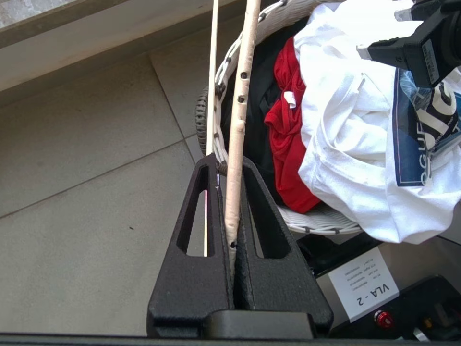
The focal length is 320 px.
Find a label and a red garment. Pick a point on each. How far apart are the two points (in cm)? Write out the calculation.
Label: pixel (362, 280), depth ~ 53.2 cm
Red garment: pixel (284, 118), depth ~ 44.5 cm
Gap in the image plane ~ 30.5 cm
Depth gap = 53.2 - 44.5 = 8.7 cm
Straight-line distance = sqrt(gap in the image plane**2 + depth gap**2) = sqrt(30.5**2 + 8.7**2) = 31.7 cm
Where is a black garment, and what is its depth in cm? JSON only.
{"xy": [264, 92], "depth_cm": 46.5}
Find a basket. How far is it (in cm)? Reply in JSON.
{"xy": [322, 221], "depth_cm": 47.9}
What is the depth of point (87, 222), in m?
0.740
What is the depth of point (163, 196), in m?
0.756
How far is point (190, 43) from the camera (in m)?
0.771
